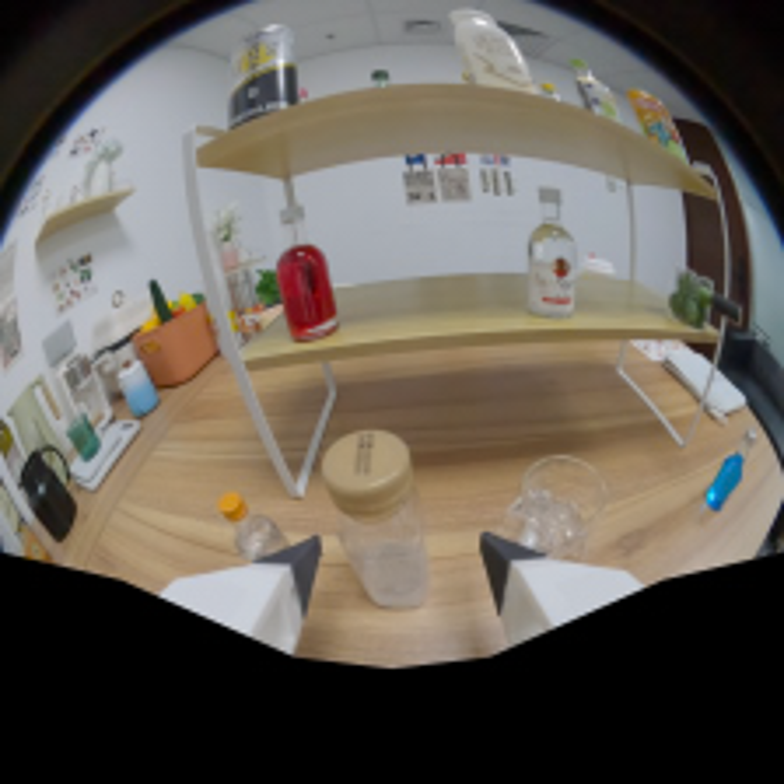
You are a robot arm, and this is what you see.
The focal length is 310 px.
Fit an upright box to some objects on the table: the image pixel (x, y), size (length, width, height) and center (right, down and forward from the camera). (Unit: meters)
clear jar with lid: [369, 477]; [0.038, 0.037, 0.147]; [-0.001, 0.092, 0.158] m

